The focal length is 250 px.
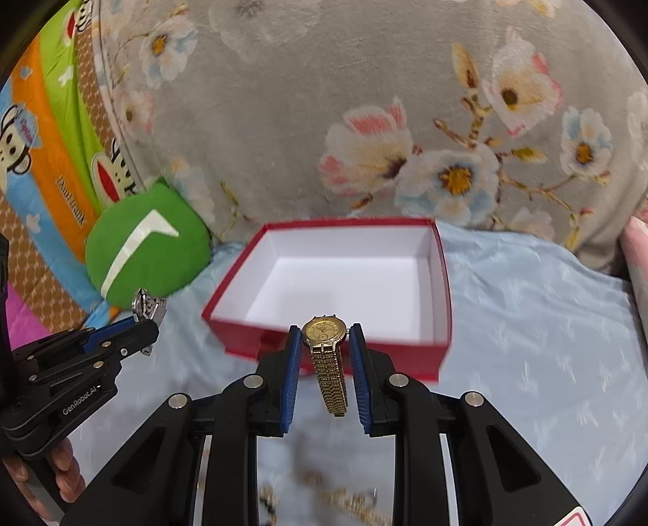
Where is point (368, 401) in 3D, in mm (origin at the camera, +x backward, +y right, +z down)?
(-73, 14, 42)

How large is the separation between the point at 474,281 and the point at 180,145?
25.71 inches

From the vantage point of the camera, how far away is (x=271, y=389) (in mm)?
78

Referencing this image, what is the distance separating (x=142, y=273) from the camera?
0.480 meters

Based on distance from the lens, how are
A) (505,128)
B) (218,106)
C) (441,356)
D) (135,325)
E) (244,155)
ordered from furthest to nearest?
1. (244,155)
2. (218,106)
3. (505,128)
4. (441,356)
5. (135,325)

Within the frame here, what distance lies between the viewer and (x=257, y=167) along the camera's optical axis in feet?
1.524

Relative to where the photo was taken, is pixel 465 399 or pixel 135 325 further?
pixel 135 325

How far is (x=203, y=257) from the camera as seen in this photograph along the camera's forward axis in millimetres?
585

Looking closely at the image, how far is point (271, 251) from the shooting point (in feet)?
1.691

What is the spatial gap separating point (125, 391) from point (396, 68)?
2.314ft

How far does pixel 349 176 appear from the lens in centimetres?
45.0

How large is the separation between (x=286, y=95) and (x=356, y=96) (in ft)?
0.389

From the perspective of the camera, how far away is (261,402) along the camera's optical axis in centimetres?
7.2

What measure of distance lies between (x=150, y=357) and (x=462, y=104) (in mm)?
705

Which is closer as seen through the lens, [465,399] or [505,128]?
[465,399]

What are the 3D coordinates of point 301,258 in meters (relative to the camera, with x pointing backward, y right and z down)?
(-0.528, -0.052, -0.028)

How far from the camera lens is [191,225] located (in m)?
0.558
